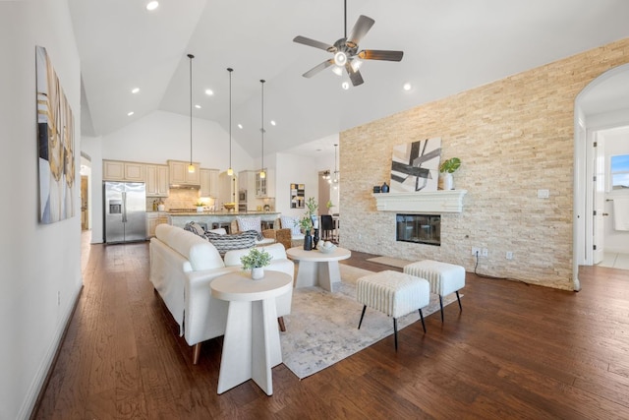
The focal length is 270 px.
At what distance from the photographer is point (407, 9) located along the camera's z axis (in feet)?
12.0

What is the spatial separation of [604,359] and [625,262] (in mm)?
4892

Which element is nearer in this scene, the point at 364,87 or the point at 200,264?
the point at 200,264

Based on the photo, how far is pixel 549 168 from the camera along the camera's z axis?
12.3ft

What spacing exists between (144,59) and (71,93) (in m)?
1.45

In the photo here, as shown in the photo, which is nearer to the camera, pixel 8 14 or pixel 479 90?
pixel 8 14

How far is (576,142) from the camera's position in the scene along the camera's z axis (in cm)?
355

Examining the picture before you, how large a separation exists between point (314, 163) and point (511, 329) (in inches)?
340

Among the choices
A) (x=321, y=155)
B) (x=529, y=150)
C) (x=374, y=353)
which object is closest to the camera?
(x=374, y=353)

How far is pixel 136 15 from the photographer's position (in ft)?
9.66

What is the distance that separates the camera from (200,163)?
9250 millimetres

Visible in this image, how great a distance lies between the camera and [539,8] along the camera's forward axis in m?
3.13

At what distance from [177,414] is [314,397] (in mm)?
776

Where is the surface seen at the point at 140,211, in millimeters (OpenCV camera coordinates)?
(-5129, 58, 7934)

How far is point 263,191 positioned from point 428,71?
6.77m

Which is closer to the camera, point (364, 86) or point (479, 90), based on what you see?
point (479, 90)

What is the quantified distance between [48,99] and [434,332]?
3.49 m

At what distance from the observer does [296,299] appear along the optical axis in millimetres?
3268

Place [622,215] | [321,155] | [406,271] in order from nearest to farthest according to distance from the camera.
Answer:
[406,271]
[622,215]
[321,155]

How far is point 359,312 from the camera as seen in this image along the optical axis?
290 cm

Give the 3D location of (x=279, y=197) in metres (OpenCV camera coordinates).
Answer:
(-1.22, -0.45, 9.44)

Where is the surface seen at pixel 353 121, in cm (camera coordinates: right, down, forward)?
(91, -208, 635)

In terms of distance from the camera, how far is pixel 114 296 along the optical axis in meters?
3.38
